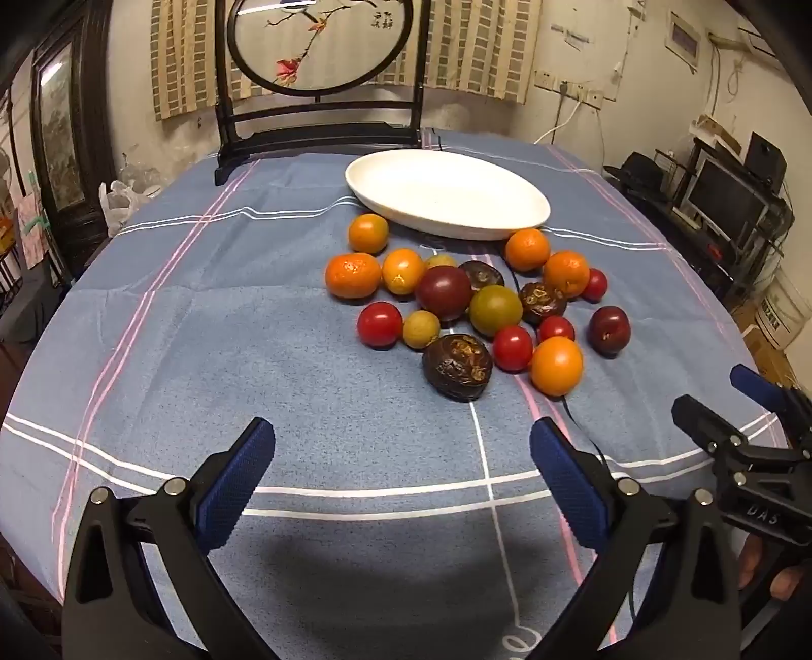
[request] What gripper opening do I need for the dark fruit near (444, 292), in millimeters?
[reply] 38
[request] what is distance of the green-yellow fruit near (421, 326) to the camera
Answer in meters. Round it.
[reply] 0.20
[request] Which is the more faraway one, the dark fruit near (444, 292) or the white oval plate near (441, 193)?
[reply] white oval plate
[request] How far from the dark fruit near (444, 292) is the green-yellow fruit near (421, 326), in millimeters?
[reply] 31
